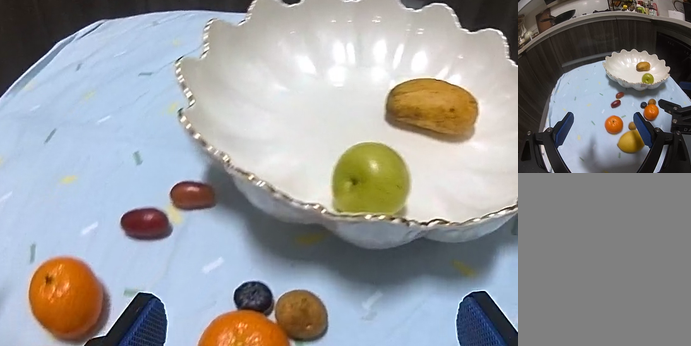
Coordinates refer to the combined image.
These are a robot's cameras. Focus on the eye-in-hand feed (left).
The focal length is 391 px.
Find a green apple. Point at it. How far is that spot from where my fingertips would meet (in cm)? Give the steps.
Where the fingertips would meet: pixel (314, 294), depth ≈ 12.9 cm
Green apple: pixel (369, 179), depth ≈ 21.9 cm
Ahead = object depth - fingertip depth = 21.9 - 12.9 = 9.0 cm
Right of the fingertips ≈ 3.2 cm
Down from the fingertips ≈ -4.1 cm
Straight-line distance = √(ahead² + right² + down²) = √(9.0² + 3.2² + (-4.1)²) = 10.4 cm
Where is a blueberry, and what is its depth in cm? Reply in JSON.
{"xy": [253, 295], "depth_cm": 20.8}
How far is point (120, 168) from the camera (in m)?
0.28
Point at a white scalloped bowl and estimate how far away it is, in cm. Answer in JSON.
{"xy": [298, 66], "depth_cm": 35.0}
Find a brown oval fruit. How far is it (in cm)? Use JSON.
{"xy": [431, 107], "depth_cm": 28.7}
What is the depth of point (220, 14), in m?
0.45
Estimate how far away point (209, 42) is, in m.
0.29
